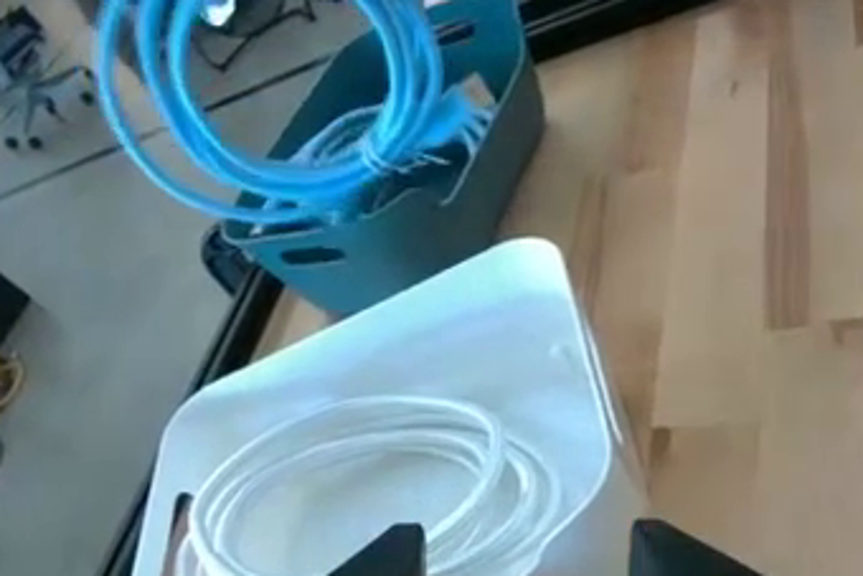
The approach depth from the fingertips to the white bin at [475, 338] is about 9.5 in.
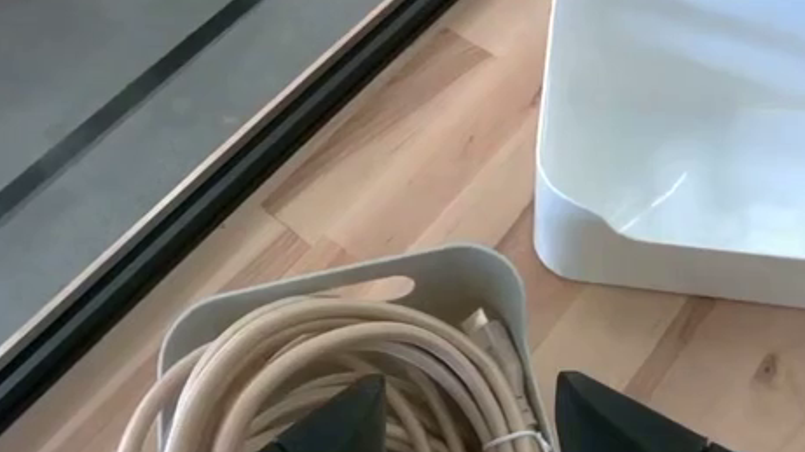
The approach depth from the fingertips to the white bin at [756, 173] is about 8.6 in.
